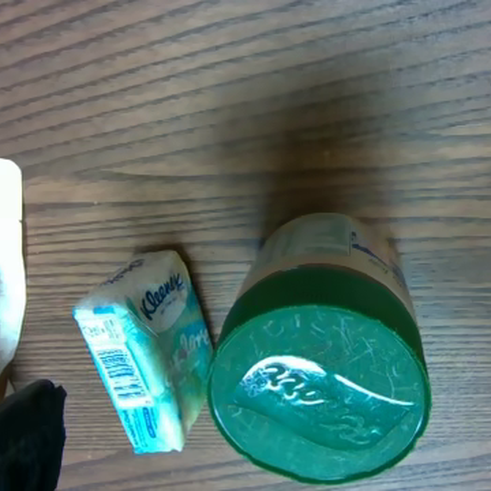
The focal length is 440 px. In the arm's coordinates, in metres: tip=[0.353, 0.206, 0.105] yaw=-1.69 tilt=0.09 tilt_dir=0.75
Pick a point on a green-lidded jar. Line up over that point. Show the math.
Green-lidded jar: pixel (318, 389)
Where the gripper would land: (303, 337)
Error right in the image ≈ 0.004 m
Error up in the image ≈ -0.017 m
Image right, in the arm's axes = (cos(yaw), sin(yaw)) = (cos(-1.69), sin(-1.69)) = (-0.119, -0.993)
Image up, in the arm's axes = (-sin(yaw), cos(yaw)) = (0.993, -0.119)
Move = error right · image right + error up · image up = 0.004 · (-0.119, -0.993) + (-0.017) · (0.993, -0.119) = (-0.017, -0.002) m
Target = tip + move = (0.353, 0.206) + (-0.017, -0.002) = (0.336, 0.204) m
Distance to move = √((-0.017)² + (-0.002)²) = 0.017 m
Lined up to begin with (within 0.02 m)? 0.017 < 0.02, so yes
